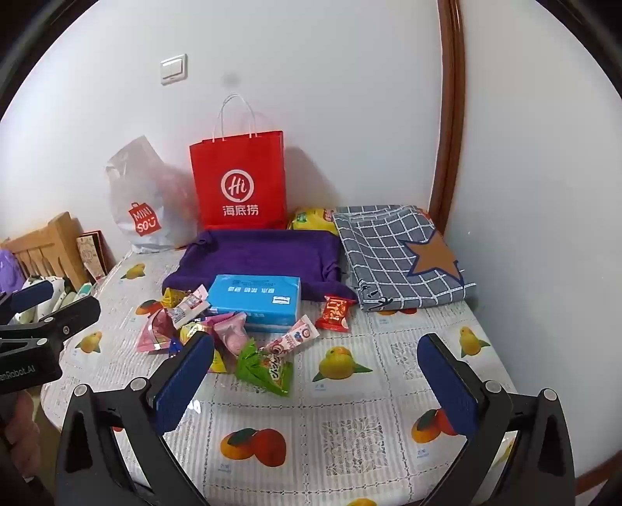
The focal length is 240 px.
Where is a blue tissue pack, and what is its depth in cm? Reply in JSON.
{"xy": [268, 301], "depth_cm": 36.0}
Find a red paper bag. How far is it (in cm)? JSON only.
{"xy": [238, 173], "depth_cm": 51.6}
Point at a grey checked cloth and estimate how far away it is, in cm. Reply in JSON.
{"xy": [372, 232], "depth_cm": 59.5}
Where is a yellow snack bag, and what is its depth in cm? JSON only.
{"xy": [314, 218], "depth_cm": 63.0}
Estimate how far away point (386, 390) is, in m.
0.293
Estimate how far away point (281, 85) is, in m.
0.499
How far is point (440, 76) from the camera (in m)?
0.470
